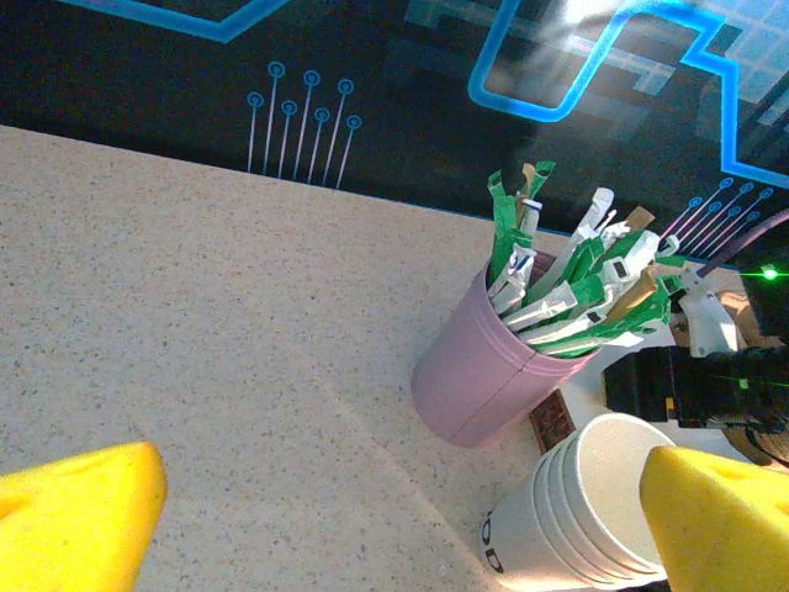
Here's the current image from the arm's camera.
[request] How far is the pink cup laterally from where the fingertips are?
[reply] right 59 millimeters
[request] gripper pushed 100 millimeters where it points... still short of the pink cup? (Y/N)
[reply] Y
